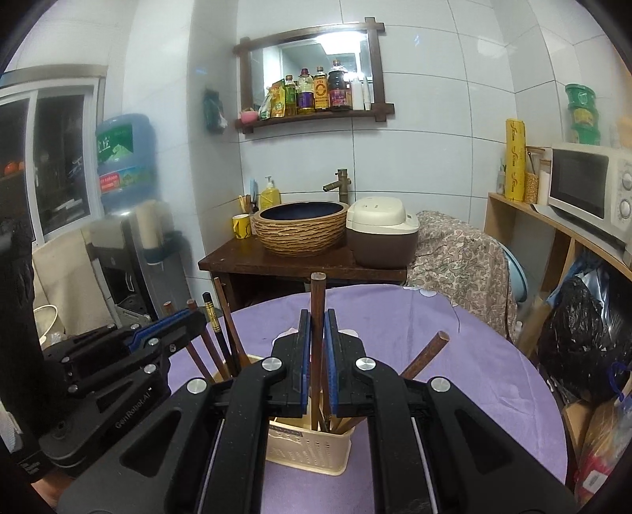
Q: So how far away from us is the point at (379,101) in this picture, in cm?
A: 90 cm or so.
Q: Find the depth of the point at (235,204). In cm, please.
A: Depth: 115 cm.
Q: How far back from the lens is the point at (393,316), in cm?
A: I'd say 49 cm.
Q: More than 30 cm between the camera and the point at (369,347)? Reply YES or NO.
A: YES
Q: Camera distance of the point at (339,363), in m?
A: It's about 0.08 m away.
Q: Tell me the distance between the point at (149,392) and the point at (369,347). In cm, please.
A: Best guess: 40 cm.
